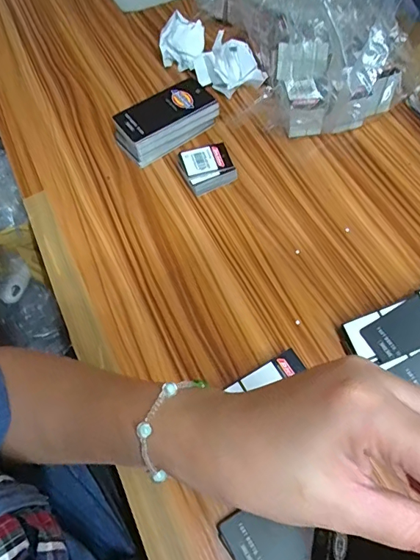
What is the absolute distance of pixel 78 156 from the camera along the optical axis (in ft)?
1.657

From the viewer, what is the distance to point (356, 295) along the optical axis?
414mm

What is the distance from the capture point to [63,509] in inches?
15.11

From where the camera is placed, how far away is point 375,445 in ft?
0.481

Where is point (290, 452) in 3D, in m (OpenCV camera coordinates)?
(0.030, 0.065, 0.161)

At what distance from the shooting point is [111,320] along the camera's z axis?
0.405 metres

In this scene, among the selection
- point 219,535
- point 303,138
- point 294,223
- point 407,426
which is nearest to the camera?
point 407,426

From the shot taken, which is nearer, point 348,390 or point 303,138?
point 348,390

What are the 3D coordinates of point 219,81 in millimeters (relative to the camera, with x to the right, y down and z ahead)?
(12, -242, 525)

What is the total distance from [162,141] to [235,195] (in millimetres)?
101

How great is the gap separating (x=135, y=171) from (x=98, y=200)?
0.055 m

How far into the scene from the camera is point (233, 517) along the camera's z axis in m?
0.317

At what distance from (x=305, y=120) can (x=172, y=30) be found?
20.5 cm

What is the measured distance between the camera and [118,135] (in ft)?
1.617

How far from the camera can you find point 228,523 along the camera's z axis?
0.315 m

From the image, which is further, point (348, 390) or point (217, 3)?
point (217, 3)

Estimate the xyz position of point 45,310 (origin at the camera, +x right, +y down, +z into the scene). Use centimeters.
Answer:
(-21.6, 4.0, 56.6)

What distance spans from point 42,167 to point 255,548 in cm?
43.4

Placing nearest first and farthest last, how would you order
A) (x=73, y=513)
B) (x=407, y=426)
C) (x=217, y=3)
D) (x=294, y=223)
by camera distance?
(x=407, y=426), (x=73, y=513), (x=294, y=223), (x=217, y=3)

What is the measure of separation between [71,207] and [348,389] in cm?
39.2

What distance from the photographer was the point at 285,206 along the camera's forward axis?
1.517ft

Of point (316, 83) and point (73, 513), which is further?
point (316, 83)

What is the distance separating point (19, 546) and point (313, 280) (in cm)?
31.7
